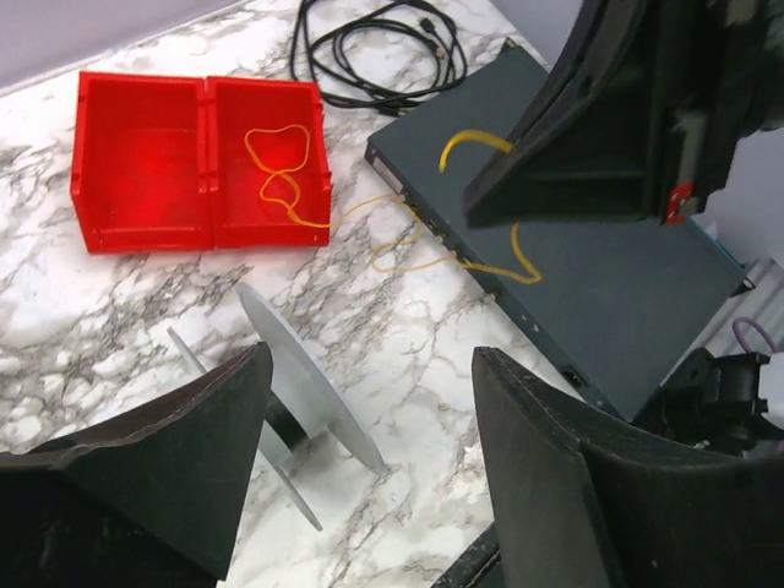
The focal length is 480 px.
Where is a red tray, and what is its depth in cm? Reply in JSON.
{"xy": [167, 178], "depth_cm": 54.4}
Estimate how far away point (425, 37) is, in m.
0.689
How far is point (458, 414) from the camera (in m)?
0.532
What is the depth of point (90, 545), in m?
0.064
